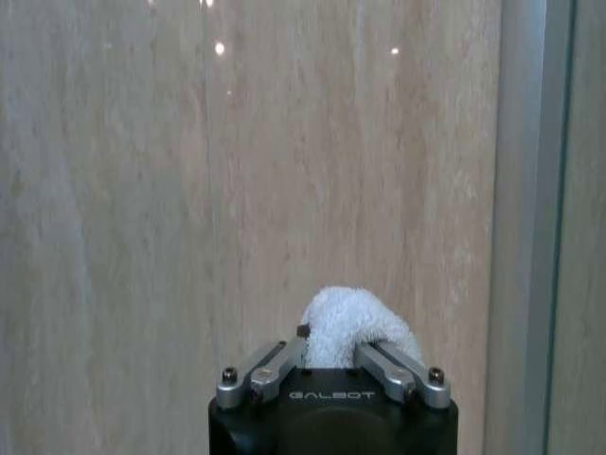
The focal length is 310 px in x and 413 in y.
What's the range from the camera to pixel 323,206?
24.7 cm

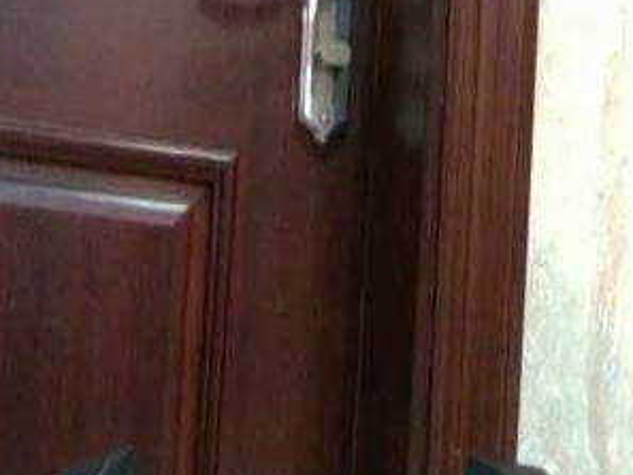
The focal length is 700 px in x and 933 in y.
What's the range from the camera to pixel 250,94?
55.7 cm

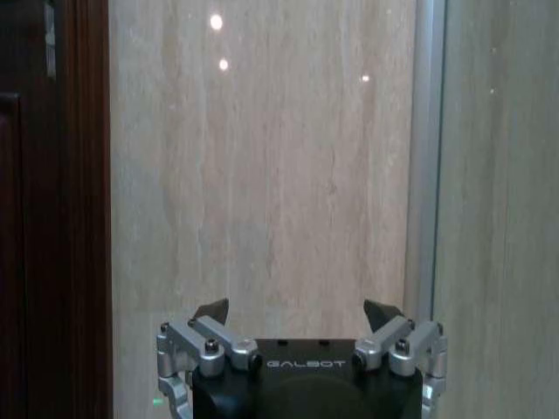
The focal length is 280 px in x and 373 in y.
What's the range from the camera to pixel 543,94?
49.9 cm

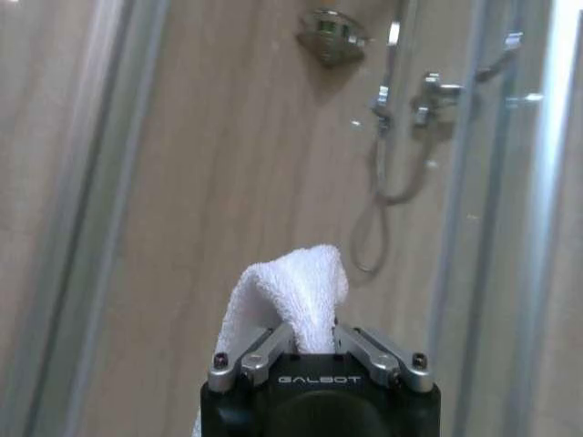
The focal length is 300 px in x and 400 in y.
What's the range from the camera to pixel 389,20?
107.2 cm

